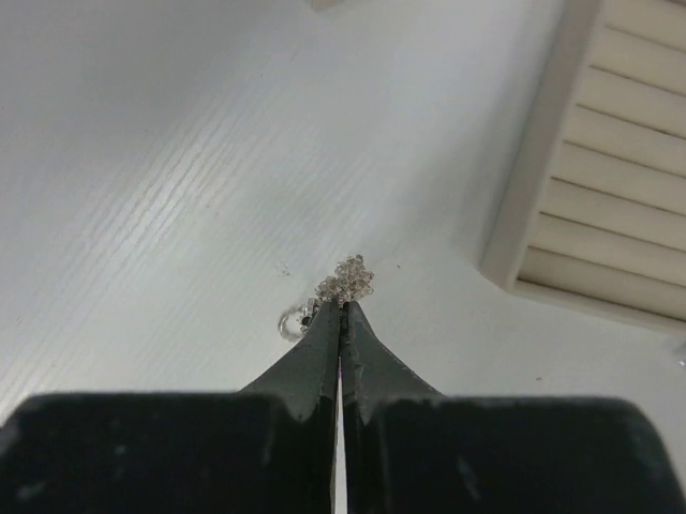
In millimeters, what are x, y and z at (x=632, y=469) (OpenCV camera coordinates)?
(20, 14, 31)

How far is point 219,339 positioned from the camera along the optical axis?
0.214 m

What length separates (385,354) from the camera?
0.323 feet

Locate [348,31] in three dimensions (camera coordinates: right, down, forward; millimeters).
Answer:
(2, -92, 188)

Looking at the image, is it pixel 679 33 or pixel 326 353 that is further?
pixel 679 33

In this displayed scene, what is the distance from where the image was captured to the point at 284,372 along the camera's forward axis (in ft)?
0.289

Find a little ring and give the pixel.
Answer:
(295, 318)

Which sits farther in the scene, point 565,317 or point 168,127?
point 565,317

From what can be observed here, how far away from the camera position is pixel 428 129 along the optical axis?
0.198m

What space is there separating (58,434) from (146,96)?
0.185 metres

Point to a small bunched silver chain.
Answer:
(347, 282)

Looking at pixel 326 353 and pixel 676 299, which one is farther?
pixel 676 299

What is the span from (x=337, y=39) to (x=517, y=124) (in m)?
0.085

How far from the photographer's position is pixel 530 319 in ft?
0.722

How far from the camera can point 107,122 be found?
0.626 ft

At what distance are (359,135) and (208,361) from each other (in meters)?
0.124

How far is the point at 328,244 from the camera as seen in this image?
0.207 m

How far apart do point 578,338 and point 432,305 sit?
0.075 metres

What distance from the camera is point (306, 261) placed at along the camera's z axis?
0.683 feet
